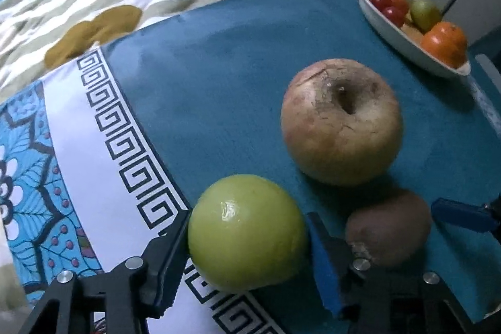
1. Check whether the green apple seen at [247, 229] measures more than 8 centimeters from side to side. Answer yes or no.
No.
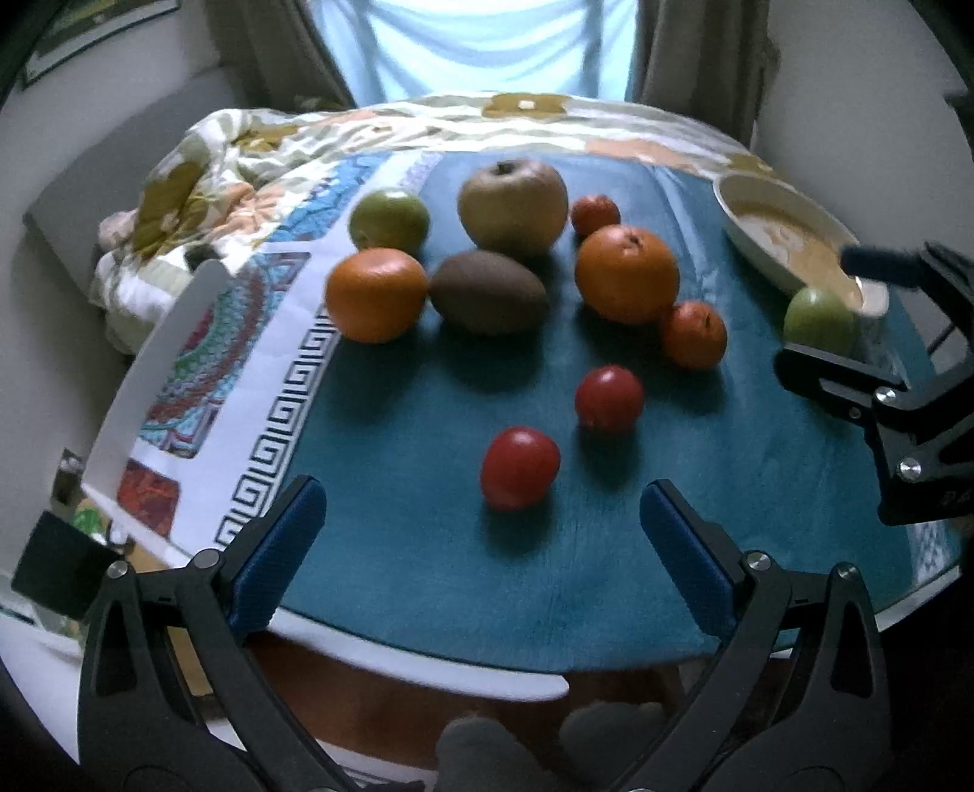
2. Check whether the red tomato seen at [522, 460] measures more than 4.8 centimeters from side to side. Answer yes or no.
No.
